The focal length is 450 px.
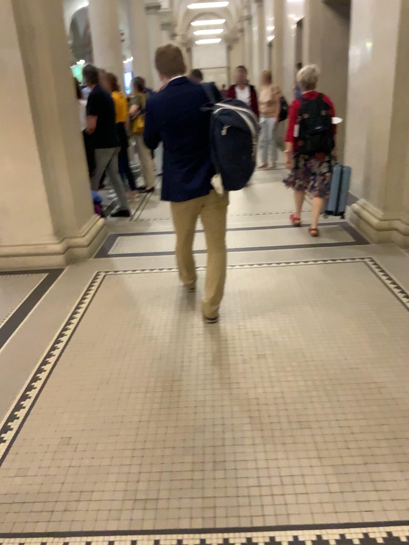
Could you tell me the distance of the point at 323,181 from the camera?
4.50 metres

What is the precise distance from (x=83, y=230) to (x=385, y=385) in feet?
10.7

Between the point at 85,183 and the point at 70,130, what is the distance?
22.6 inches

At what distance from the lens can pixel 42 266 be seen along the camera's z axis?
13.8 feet

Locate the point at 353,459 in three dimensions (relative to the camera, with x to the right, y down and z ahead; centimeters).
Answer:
(61, 78, 187)

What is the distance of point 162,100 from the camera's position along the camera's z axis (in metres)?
2.72

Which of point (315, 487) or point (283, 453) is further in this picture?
point (283, 453)

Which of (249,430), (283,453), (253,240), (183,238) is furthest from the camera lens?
(253,240)

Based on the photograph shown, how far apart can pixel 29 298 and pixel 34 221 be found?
912 millimetres

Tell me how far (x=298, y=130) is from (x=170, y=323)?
2351 millimetres

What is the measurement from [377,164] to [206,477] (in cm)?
351

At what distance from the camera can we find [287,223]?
4.98 metres

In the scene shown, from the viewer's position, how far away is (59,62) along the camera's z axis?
3.99 meters

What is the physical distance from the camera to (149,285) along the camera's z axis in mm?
3697

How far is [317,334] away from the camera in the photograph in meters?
2.81

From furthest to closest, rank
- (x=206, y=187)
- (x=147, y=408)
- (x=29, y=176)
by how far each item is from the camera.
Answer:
(x=29, y=176) > (x=206, y=187) > (x=147, y=408)

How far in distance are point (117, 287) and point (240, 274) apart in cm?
102

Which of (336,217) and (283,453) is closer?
(283,453)

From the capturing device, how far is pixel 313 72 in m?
4.30

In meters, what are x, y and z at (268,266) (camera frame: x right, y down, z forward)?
(0.55, -0.04, 3.92)

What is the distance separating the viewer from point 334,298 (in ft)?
10.7

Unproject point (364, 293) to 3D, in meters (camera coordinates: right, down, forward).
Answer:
(1.16, 0.17, 3.31)

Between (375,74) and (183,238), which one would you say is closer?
(183,238)
